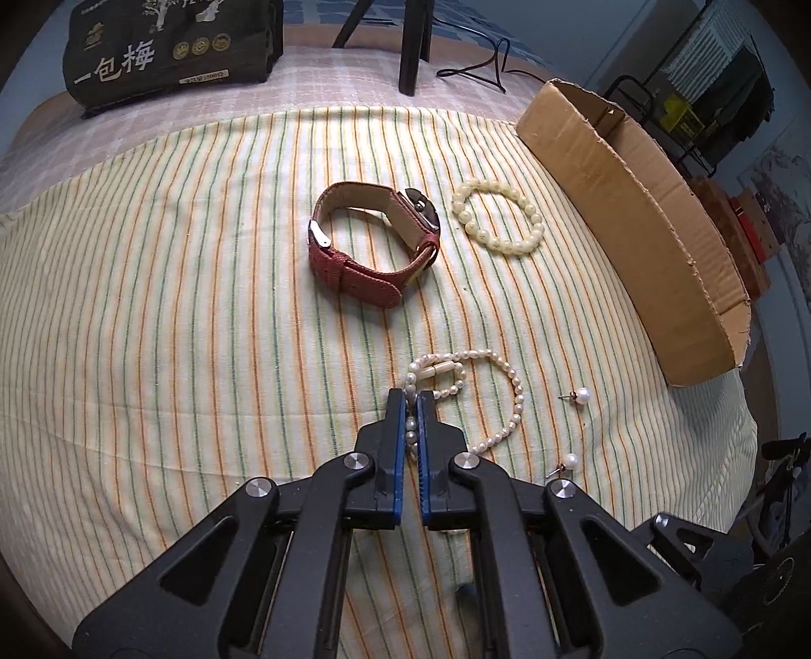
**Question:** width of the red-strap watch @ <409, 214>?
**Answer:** 0.06m

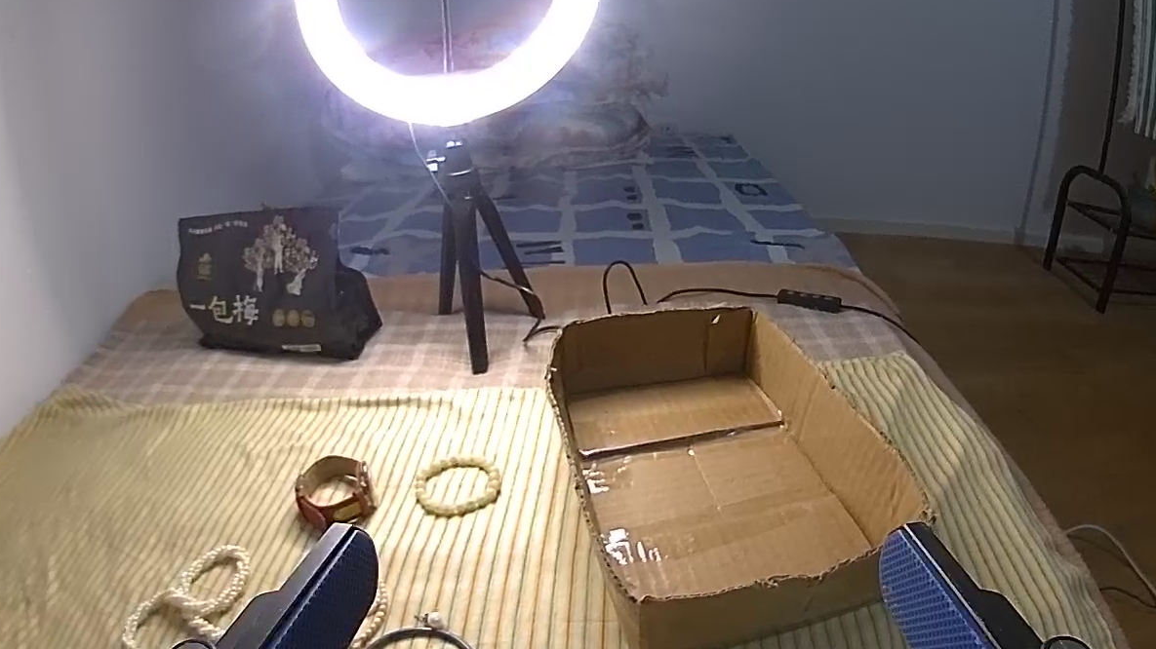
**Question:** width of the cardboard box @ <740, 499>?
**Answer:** 0.18m

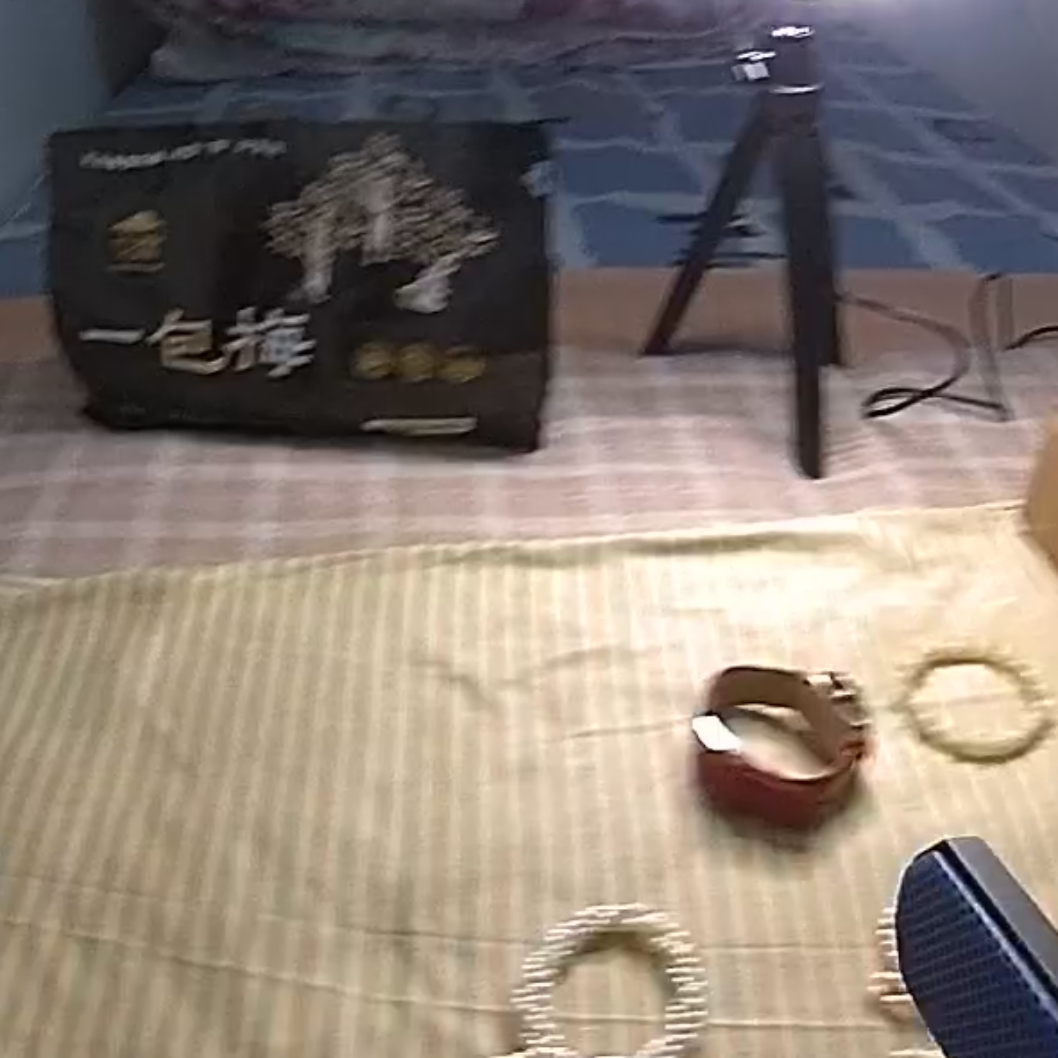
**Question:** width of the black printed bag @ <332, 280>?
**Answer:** 0.14m

